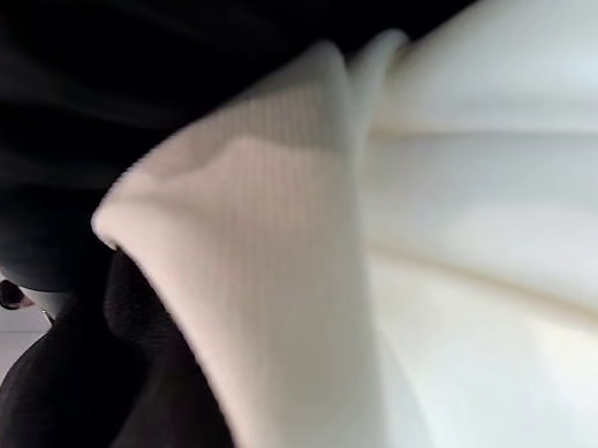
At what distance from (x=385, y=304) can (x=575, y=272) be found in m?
0.047

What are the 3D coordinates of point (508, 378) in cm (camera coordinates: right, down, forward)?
(5.4, 4.0, 8.9)

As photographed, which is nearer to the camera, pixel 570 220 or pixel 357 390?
pixel 357 390

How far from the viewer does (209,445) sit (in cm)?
3.8

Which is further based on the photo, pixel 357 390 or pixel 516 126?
pixel 516 126

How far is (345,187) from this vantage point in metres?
0.053

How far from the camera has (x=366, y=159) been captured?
0.074 m

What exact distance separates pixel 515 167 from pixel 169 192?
2.62 inches

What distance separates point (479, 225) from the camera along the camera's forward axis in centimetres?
7.7

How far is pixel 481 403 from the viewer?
0.087 metres

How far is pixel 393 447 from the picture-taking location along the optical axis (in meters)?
0.066

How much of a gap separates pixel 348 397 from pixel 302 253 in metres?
0.021

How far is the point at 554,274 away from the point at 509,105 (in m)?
0.042

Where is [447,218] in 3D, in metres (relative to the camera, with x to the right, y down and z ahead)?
(0.032, -0.001, 0.077)

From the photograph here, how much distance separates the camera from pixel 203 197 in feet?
0.166

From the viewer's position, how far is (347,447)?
0.154ft

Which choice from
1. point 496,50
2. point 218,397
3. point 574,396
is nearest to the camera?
point 218,397
